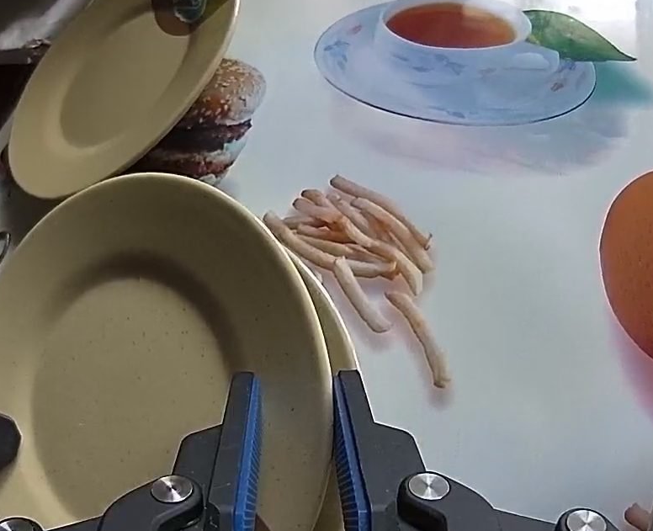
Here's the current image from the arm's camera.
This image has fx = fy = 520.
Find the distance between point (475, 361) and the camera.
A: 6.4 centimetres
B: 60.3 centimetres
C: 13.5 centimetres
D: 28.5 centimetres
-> C
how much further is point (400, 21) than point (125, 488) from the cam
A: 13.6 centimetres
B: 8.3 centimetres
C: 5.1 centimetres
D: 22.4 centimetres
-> C
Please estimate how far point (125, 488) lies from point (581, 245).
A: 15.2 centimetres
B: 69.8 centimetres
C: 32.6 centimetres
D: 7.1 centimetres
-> A
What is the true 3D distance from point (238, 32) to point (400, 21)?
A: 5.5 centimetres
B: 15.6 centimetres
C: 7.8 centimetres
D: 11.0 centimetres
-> C
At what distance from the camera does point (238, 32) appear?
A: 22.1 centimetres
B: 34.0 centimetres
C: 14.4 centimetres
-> A
